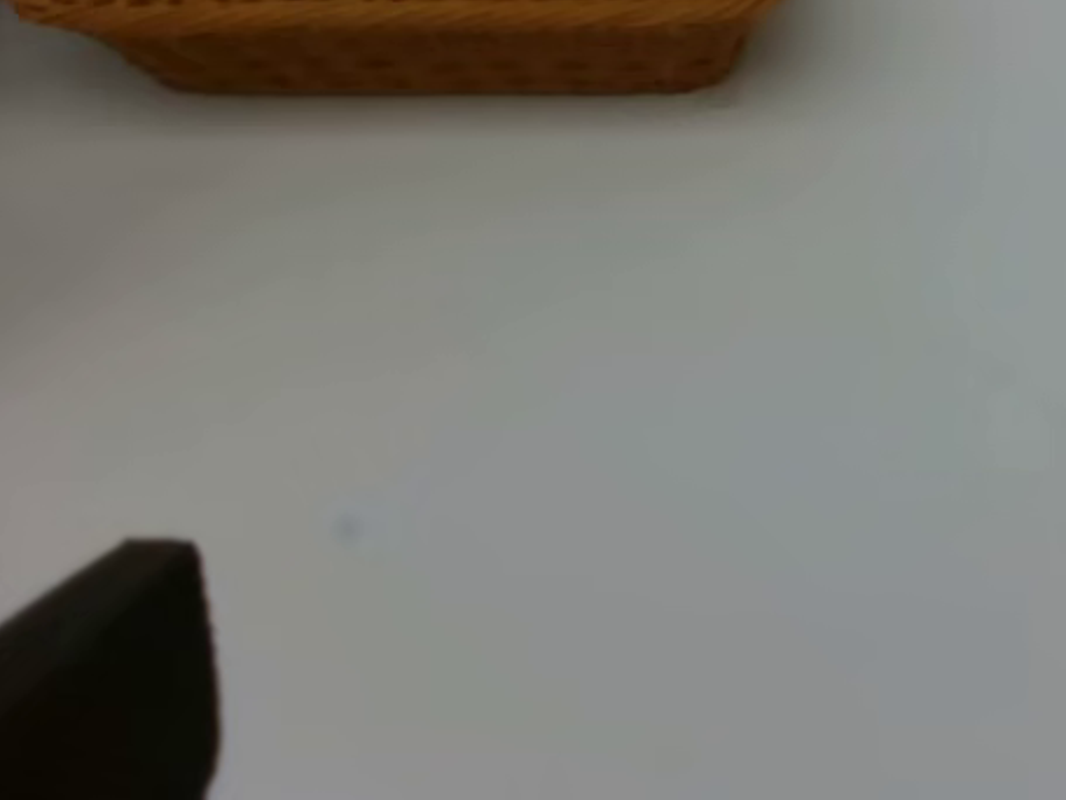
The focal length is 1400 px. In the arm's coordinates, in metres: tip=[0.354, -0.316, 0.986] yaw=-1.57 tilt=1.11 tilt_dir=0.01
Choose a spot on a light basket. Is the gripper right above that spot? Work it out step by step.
Light basket: at (426, 54)
Where the gripper would land: below the picture
Offset right in the picture ≈ -0.118 m
Offset up in the picture ≈ 0.342 m
Picture right, in the arm's axes = (cos(yaw), sin(yaw)) = (cos(-1.57), sin(-1.57)) = (0.001, -1.000)
Picture up, in the arm's axes = (-sin(yaw), cos(yaw)) = (1.000, 0.001)
Move = offset right · picture right + offset up · picture up = -0.118 · (0.001, -1.000) + 0.342 · (1.000, 0.001) = (0.342, 0.118) m
Target = tip + move = (0.354, -0.316) + (0.342, 0.118) = (0.696, -0.198) m
Length of the move = √(0.342² + 0.118²) = 0.362 m
Lined up (within 0.02 m)? 0.362 ≥ 0.02, so no
